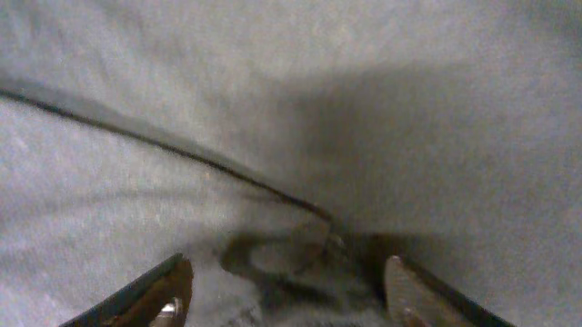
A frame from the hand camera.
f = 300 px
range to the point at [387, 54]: 0.110 m.
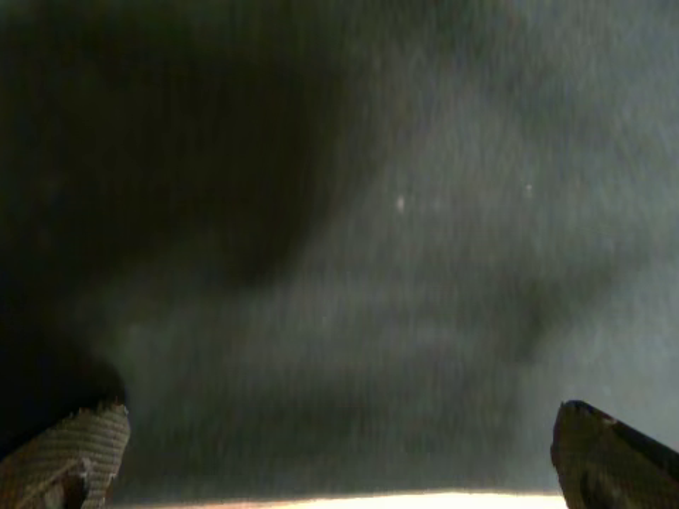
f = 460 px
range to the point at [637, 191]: 0.101 m.
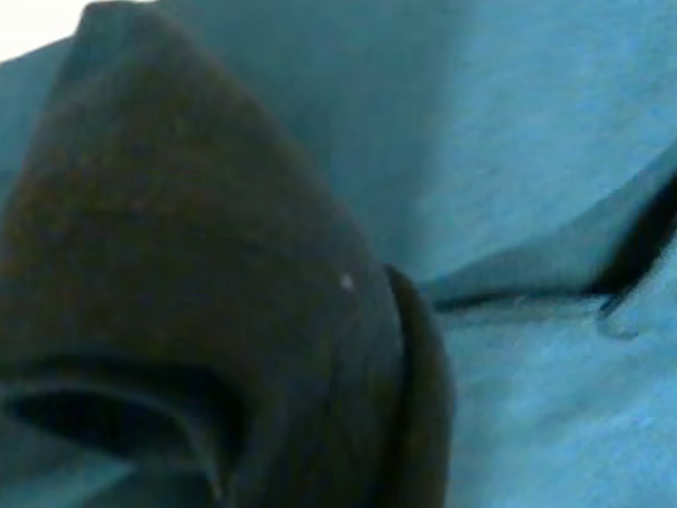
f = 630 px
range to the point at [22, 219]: 0.136 m.
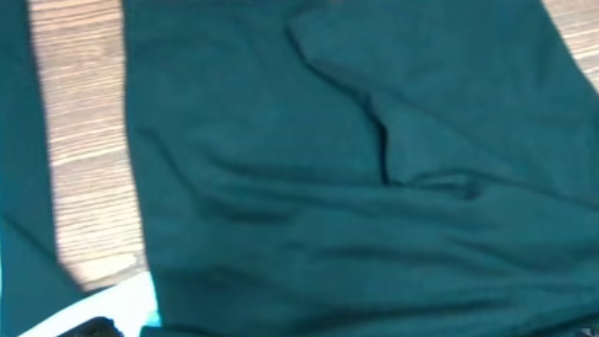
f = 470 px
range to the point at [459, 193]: 0.403 m.
